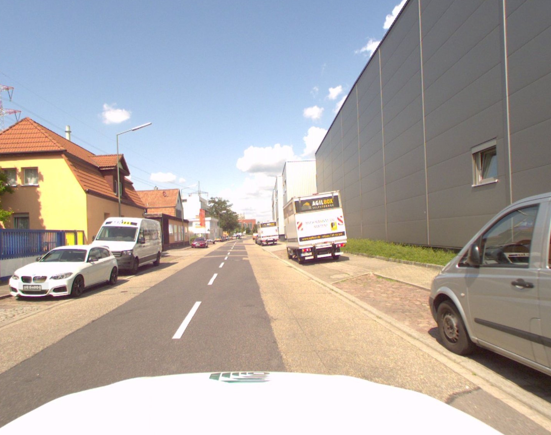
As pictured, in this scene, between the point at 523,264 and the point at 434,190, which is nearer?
the point at 523,264

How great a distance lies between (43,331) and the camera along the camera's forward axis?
19.2 feet

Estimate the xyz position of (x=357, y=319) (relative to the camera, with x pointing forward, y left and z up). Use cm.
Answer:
(674, -141, -180)

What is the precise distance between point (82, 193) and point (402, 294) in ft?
56.4

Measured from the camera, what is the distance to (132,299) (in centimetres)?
899

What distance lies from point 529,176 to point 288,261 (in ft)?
43.3

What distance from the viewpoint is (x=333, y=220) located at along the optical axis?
1773 cm

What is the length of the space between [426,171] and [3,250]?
53.6ft

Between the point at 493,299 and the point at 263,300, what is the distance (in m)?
5.26

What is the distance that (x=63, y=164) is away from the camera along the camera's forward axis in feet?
62.7

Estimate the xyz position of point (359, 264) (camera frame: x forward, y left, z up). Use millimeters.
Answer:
(15981, -3405, -1967)

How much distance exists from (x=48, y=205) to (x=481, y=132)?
19.8m

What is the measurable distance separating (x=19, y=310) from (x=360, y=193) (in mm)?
21218

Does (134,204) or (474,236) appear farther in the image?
(134,204)

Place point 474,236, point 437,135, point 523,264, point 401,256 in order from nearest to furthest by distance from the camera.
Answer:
1. point 523,264
2. point 474,236
3. point 437,135
4. point 401,256

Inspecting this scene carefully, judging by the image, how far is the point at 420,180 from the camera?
52.8 feet

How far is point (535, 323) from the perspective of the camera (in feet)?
11.3

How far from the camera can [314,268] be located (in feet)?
53.3

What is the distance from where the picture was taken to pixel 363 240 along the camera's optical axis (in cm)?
2365

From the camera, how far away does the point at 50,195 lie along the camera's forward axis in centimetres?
1845

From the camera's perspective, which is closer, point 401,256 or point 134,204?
point 401,256

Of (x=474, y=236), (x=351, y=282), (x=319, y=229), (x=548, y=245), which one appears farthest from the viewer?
(x=319, y=229)

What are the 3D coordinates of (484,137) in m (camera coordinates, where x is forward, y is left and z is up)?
(11.59, -5.94, 2.25)
